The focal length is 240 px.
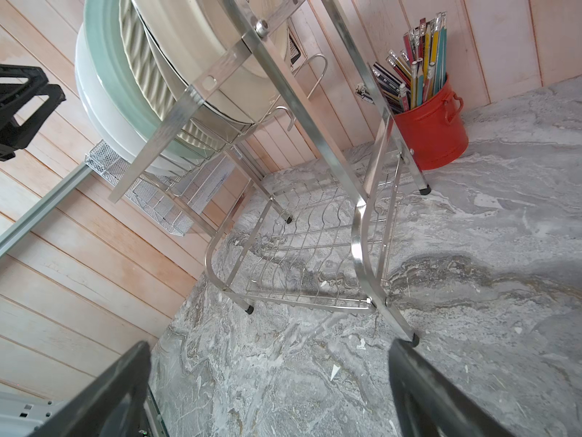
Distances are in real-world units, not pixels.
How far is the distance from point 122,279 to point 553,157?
93.2 cm

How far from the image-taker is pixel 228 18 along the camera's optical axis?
0.580 ft

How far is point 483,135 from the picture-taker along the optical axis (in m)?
0.428

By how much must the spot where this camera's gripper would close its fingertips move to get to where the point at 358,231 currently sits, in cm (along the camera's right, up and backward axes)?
(7.5, 3.8, -15.4)

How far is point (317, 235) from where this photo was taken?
53.1cm

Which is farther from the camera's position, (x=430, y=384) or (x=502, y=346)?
(x=502, y=346)

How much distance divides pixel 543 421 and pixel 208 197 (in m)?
0.740

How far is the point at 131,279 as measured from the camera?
27.60 inches

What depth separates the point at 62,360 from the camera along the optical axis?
591mm

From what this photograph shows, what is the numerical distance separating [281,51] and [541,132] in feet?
1.237

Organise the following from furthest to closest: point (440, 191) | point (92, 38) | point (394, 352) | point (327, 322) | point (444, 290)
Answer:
point (440, 191) → point (327, 322) → point (444, 290) → point (92, 38) → point (394, 352)

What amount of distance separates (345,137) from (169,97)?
550 millimetres

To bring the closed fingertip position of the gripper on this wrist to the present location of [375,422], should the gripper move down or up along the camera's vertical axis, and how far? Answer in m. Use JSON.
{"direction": "down", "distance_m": 0.154}

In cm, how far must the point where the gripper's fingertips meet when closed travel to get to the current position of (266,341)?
37.3

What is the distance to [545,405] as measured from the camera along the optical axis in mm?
219

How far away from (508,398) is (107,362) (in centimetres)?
86.6

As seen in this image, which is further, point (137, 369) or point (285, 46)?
point (285, 46)

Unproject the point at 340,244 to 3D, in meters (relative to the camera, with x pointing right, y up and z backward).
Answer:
(0.088, -0.045, -0.461)

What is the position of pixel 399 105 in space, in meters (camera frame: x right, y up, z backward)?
(0.172, 0.172, -0.410)

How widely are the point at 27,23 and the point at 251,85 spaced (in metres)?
0.815

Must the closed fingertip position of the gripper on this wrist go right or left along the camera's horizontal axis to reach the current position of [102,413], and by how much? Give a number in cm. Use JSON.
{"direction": "left", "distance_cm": 3.6}

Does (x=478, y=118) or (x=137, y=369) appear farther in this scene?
(x=478, y=118)

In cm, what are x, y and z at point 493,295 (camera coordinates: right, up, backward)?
(21.4, -7.7, -28.4)

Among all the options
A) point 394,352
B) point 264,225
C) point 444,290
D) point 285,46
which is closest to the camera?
point 394,352

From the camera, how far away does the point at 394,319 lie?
10.62 inches

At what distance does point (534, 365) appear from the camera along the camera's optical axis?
236mm

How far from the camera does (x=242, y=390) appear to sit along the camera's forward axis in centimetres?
39.6
